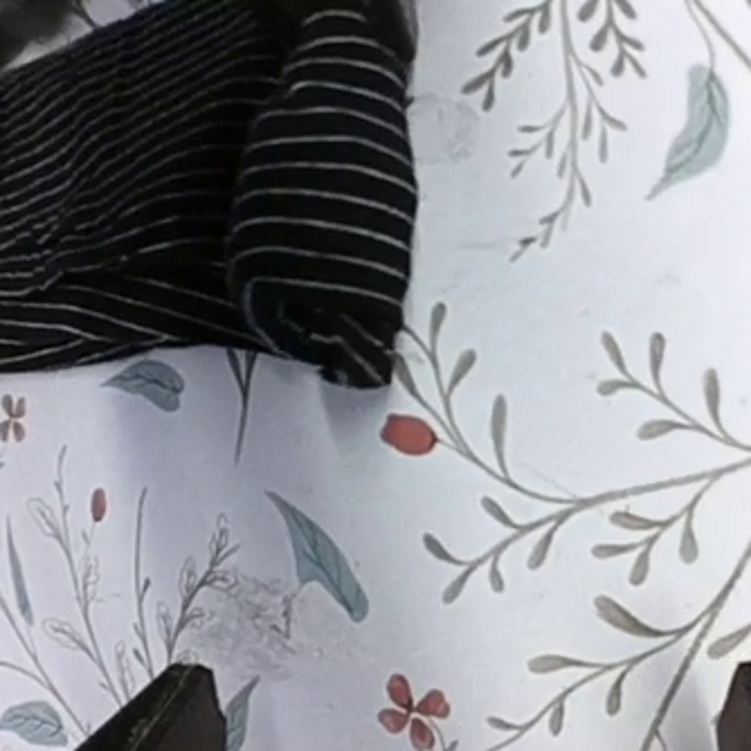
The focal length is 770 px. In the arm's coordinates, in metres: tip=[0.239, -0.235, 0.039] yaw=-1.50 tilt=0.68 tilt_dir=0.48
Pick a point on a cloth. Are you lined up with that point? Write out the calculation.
Cloth: pixel (174, 181)
Going straight down, the gripper lands at: (538, 644)
Error right in the image ≈ -0.080 m
Error up in the image ≈ 0.094 m
Image right, in the arm's axes = (cos(yaw), sin(yaw)) = (cos(-1.50), sin(-1.50)) = (0.071, -0.997)
Image up, in the arm's axes = (-sin(yaw), cos(yaw)) = (0.997, 0.071)
Move = error right × image right + error up × image up = -0.080 × (0.071, -0.997) + 0.094 × (0.997, 0.071) = (0.088, 0.086) m
Goal = tip + move = (0.239, -0.235) + (0.088, 0.086) = (0.327, -0.149) m
Length of the move = √(0.088² + 0.086²) = 0.123 m
Lined up (within 0.02 m)? 0.123 ≥ 0.02, so no
